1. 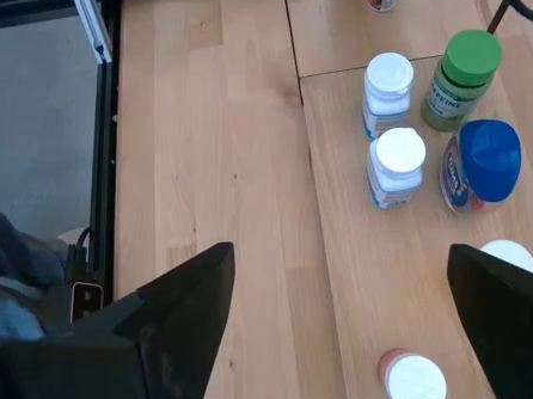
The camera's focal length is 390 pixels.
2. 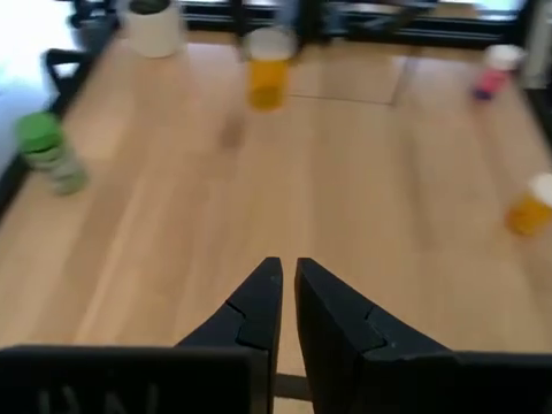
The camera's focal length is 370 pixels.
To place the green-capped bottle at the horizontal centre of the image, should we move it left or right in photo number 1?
Left.
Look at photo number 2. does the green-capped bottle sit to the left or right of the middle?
Left.
